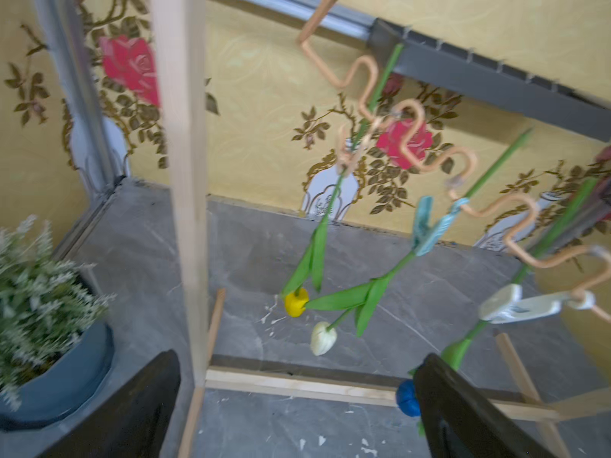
(1) How far do the fingertips need to slide left or right to match up with the white clip at <520, 305> (m)?
Solution: Right: 0.187 m.
(2) What's the lateral misalignment of the potted bushy plant at <4, 286> relative to the jaws (m)?
Solution: Left: 0.267 m.
(3) Forward distance along the approach axis, fingertips to the white clip at <520, 305> (m)?
Solution: 0.096 m.
(4) How far must the fingertips go to be at the blue clip at <429, 229> (m)?
Solution: 0.197 m.
